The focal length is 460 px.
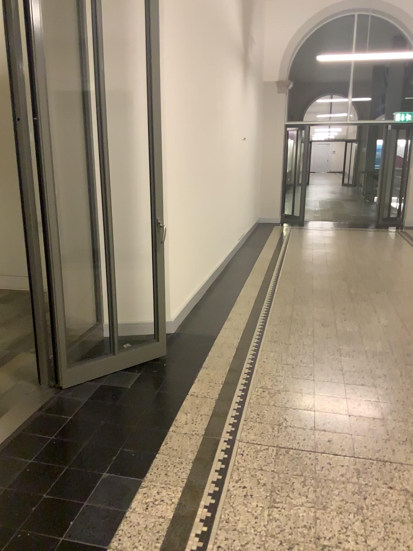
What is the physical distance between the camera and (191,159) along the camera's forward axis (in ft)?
14.3

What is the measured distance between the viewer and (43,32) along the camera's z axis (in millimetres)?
2520

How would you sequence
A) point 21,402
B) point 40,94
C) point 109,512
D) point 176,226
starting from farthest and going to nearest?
point 176,226 → point 21,402 → point 40,94 → point 109,512

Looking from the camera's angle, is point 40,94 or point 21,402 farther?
point 21,402

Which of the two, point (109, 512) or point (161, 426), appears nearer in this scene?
point (109, 512)

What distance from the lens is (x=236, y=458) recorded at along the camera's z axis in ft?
7.64

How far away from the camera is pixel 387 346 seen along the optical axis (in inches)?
146

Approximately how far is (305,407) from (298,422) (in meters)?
0.18

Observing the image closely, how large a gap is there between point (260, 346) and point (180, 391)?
0.96 meters

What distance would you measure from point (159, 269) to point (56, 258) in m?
0.79

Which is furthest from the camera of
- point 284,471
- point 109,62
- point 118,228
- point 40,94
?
point 118,228

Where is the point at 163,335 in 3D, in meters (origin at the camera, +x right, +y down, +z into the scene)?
(-0.32, 0.50, 3.47)

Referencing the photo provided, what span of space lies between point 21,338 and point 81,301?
59cm

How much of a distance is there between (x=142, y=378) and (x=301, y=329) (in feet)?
5.25

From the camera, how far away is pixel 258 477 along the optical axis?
2.19 metres

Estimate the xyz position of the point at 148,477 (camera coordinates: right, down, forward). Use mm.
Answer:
(-273, 994, 2174)

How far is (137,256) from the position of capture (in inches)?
146

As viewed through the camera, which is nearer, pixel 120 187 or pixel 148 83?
pixel 148 83

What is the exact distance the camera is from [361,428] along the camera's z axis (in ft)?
8.50

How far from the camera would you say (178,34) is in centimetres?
385

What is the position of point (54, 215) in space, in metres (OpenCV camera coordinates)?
(-0.91, -0.33, 2.74)

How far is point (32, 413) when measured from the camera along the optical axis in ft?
8.83

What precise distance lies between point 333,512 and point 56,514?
3.94 ft
